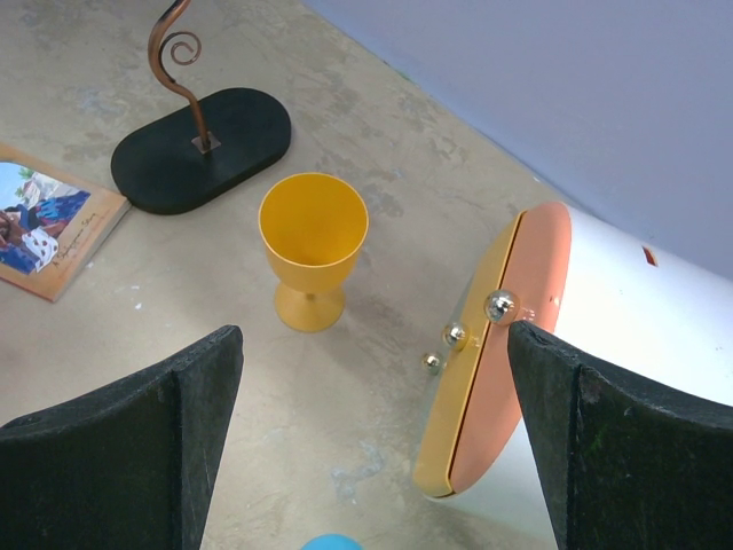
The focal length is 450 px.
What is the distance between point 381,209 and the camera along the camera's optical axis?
552 millimetres

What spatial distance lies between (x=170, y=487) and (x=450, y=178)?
54.3cm

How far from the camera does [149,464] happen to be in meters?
0.089

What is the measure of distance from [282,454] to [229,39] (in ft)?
1.834

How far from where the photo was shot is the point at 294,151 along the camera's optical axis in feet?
1.861

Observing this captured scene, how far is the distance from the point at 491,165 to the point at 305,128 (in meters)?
0.255

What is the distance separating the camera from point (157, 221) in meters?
0.499

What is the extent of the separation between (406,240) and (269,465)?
0.287 metres

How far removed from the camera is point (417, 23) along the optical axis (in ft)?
1.985

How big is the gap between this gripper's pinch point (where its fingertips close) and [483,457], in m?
0.140

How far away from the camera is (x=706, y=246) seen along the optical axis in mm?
553

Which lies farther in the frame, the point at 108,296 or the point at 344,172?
the point at 344,172

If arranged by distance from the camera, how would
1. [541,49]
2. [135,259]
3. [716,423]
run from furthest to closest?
[541,49], [135,259], [716,423]

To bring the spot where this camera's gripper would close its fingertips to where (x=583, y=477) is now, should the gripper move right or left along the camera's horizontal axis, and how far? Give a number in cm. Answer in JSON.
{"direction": "right", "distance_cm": 4.6}

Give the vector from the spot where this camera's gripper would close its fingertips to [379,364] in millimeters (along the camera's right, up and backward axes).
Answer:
(7, -72, -322)

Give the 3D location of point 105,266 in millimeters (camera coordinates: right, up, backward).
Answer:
(-282, 15, -468)

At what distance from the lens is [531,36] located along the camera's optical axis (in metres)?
0.521

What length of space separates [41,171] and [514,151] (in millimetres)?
587

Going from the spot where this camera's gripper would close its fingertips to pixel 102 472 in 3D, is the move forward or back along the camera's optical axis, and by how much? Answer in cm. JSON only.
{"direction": "back", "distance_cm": 7.5}

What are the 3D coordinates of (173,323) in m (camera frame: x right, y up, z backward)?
(-0.204, -0.043, -0.456)

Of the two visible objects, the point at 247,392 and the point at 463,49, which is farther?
the point at 463,49

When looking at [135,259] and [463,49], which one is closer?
[135,259]

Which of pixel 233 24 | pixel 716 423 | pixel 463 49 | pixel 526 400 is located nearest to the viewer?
pixel 716 423

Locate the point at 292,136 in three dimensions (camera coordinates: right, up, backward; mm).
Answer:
(-105, 185, -576)

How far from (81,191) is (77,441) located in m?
0.517

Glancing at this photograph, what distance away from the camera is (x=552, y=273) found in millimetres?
253

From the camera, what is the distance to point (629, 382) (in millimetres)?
91
